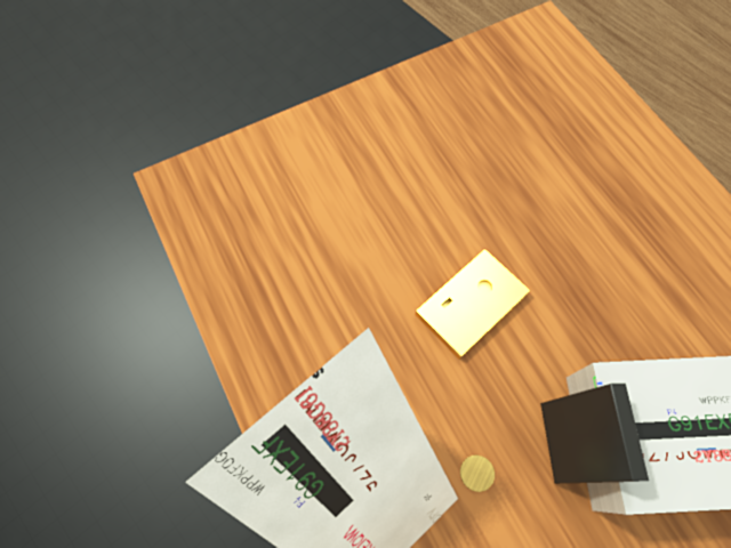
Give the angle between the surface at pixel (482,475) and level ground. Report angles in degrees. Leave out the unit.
0
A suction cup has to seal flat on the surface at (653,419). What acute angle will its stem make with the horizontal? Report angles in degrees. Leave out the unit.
90
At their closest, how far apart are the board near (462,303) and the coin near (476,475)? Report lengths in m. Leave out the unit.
0.064
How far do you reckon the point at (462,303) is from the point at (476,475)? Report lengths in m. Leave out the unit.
0.115
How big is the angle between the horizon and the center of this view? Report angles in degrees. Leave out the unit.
68
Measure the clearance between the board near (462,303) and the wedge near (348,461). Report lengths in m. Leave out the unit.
0.064
